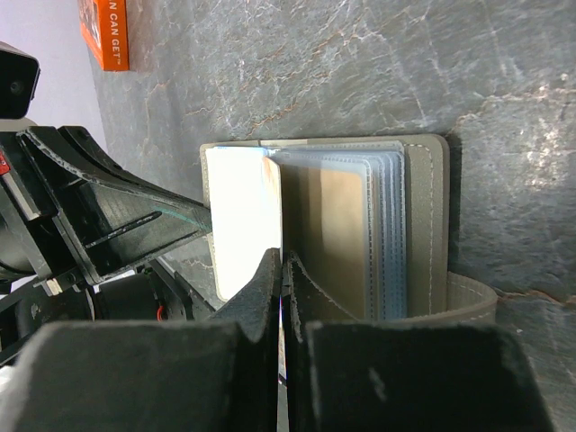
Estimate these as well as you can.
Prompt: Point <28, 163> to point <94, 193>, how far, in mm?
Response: 38

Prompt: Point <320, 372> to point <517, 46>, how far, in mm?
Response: 88

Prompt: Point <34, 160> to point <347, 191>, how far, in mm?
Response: 185

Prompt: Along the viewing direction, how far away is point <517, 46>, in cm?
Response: 8.1

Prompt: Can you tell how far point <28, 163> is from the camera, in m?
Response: 0.200

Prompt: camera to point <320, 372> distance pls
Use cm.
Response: 3.3

